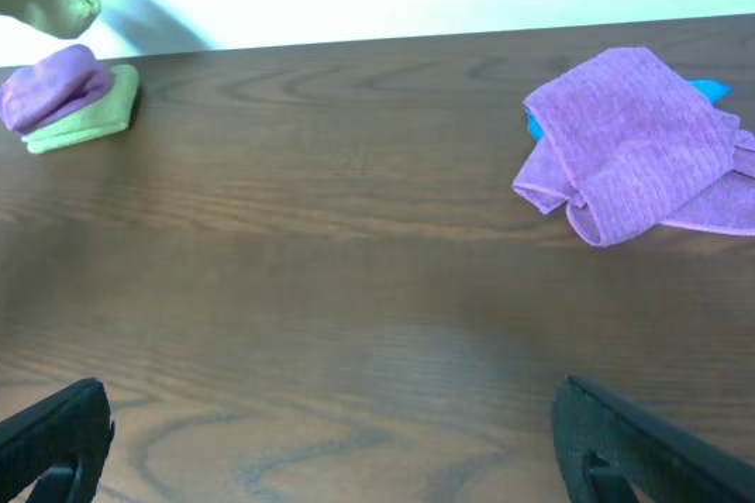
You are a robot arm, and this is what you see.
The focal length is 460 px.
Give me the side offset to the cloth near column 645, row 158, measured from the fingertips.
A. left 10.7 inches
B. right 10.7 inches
B
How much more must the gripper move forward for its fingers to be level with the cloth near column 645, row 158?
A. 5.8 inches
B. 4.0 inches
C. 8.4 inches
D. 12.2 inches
D
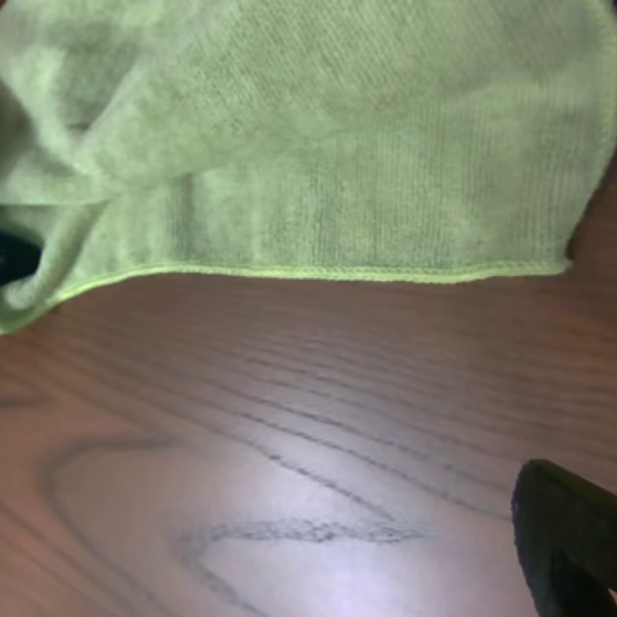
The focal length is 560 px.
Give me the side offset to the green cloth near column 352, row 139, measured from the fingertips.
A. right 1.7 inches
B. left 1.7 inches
A
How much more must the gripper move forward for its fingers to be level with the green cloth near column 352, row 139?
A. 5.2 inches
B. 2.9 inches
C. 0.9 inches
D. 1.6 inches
A
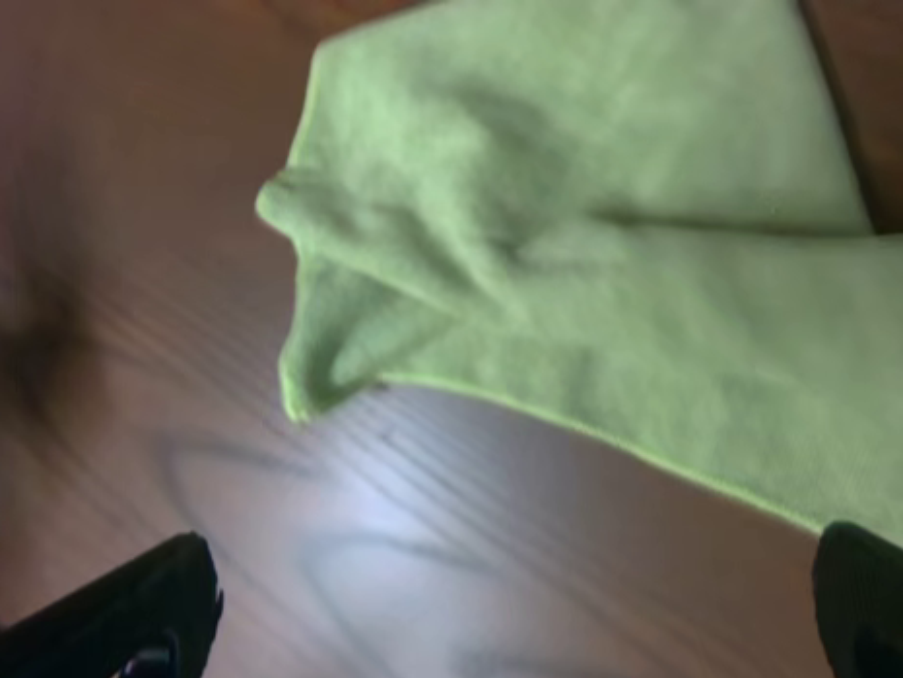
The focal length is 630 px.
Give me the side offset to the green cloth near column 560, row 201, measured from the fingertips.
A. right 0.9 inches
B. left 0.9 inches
A
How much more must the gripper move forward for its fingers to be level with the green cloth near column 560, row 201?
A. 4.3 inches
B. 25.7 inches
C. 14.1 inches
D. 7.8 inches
D
